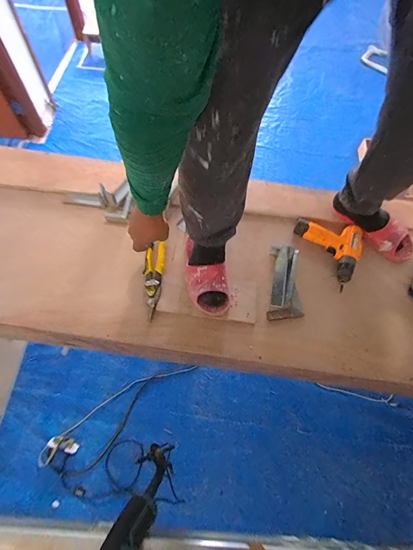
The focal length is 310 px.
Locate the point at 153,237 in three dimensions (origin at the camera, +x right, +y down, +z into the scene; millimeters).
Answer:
(-111, -79, 650)

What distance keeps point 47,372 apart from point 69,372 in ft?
0.316

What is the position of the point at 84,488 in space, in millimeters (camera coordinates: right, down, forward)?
(-489, 858, 1241)

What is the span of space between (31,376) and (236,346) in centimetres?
110.7

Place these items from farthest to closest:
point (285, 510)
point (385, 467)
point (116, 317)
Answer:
1. point (385, 467)
2. point (285, 510)
3. point (116, 317)

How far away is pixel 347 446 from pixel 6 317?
148.6cm

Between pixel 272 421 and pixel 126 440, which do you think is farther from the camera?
pixel 272 421

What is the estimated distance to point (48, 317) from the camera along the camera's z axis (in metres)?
0.843

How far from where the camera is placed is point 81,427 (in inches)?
52.60

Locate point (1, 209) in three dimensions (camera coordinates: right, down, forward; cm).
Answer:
(-65.3, -20.9, 98.4)

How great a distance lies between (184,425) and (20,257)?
98.7cm

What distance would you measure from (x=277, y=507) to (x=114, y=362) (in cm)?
91.8

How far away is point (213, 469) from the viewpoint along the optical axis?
1327 millimetres

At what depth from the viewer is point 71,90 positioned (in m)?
2.407

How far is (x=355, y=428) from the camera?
1464mm

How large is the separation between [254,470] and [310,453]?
0.271 m

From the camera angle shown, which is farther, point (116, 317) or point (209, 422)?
point (209, 422)

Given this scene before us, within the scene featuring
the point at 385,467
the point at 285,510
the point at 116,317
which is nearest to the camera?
the point at 116,317

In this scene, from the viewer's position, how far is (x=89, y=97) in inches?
92.40

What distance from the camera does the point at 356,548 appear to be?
44.6 centimetres

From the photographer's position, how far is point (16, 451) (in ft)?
4.162

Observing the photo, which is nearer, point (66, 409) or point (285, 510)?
point (285, 510)

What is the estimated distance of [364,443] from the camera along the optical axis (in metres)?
1.425
